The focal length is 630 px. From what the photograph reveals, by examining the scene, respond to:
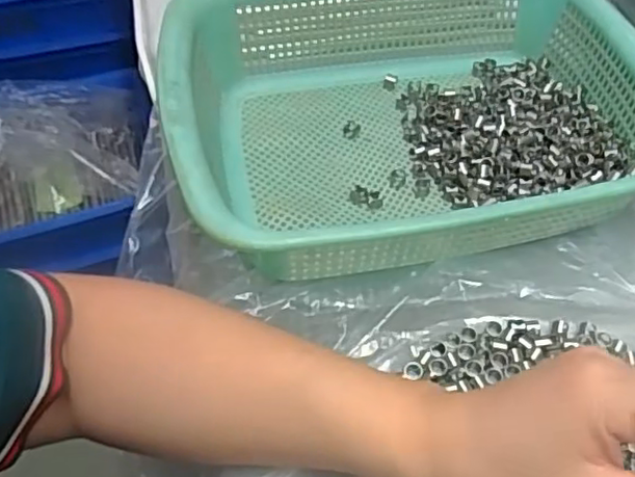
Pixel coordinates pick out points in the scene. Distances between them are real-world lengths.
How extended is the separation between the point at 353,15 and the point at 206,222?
0.224 m

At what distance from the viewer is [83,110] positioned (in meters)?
1.086

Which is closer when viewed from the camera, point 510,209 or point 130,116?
point 510,209

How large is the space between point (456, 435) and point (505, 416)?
0.021 metres

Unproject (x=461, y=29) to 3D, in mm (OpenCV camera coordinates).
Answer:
(112, -160, 470)

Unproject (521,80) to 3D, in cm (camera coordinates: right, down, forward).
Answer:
(15.6, -12.1, 45.9)

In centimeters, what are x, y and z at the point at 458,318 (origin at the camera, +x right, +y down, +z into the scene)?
(8.3, 4.7, 36.1)

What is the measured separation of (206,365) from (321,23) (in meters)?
0.266

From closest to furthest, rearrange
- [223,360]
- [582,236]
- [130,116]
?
[223,360] < [582,236] < [130,116]

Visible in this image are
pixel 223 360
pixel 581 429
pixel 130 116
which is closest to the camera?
pixel 581 429

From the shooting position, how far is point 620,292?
361mm

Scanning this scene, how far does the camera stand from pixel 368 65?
0.474m

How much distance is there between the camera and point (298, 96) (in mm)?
469

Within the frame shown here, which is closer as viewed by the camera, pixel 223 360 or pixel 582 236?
pixel 223 360

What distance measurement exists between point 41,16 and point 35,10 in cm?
1.1

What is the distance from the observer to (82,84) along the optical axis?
113.0 centimetres

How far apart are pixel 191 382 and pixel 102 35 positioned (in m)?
1.039

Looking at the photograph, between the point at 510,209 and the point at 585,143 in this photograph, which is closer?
the point at 510,209

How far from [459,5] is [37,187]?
0.768 m

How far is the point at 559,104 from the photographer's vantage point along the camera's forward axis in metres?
0.428

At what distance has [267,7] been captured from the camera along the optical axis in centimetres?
42.5

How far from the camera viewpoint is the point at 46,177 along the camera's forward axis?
3.349 ft

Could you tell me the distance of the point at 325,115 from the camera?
1.493 feet
